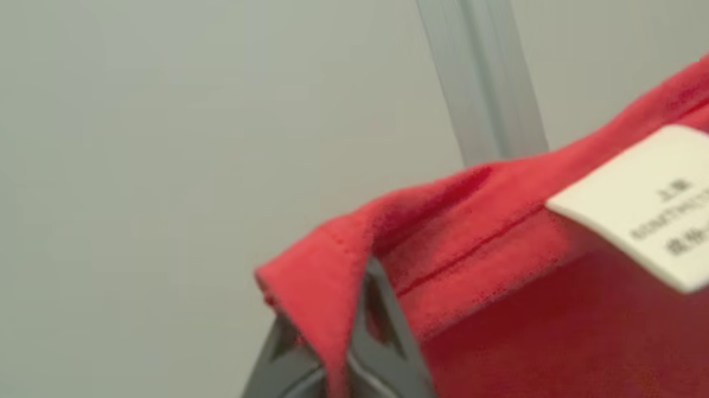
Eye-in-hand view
the point at <320, 62> z distance from camera - 0.41 m.
the point at <151, 254> z distance from camera - 0.39 m.
the point at <359, 76> z distance from camera - 0.42 m.
the point at <1, 158> z distance from camera - 0.37 m.
the point at <492, 25> z distance from camera - 0.43 m.
the point at <167, 244> z distance from camera - 0.39 m.
measured distance the point at <492, 25> to the point at <359, 76> - 0.10 m.
the point at <1, 158> → the point at <151, 254> length - 0.12 m.
